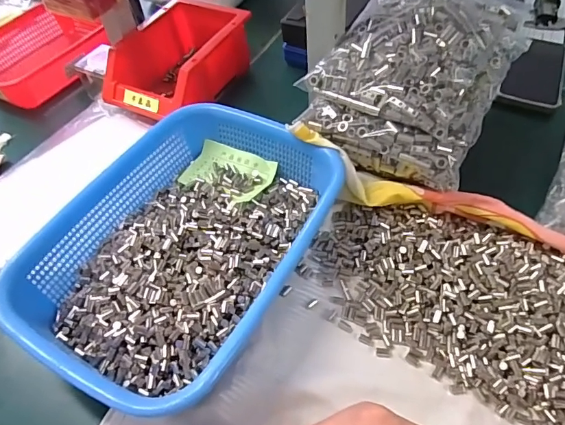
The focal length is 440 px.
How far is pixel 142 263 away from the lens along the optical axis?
0.397 m

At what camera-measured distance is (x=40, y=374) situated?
35.8 cm

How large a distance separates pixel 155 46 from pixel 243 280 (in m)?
0.379

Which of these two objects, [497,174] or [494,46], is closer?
[494,46]

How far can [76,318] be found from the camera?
14.91 inches

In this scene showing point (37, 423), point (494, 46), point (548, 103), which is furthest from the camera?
point (548, 103)

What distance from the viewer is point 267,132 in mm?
460

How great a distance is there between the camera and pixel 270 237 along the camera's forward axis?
1.367 feet

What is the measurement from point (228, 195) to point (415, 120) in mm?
198

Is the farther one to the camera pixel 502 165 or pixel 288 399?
pixel 502 165

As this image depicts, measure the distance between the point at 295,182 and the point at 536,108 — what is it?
1.063 ft

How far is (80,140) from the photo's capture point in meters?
0.526

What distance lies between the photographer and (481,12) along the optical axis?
0.435m

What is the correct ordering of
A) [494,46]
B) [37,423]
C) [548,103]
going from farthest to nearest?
[548,103]
[494,46]
[37,423]

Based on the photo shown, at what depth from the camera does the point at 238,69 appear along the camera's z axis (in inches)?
23.52

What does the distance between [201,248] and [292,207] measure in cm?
10.5

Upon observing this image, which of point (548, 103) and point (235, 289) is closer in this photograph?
point (235, 289)

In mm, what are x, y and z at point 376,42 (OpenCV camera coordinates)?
(90, -164, 421)

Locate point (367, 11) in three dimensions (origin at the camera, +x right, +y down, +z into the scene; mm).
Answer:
(88, -210, 455)

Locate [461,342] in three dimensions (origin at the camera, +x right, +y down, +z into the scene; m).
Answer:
(0.149, 0.108, 0.365)

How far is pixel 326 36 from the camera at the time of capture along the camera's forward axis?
0.430 m

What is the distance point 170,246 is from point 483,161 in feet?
1.405

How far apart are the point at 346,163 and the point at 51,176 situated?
0.331 m
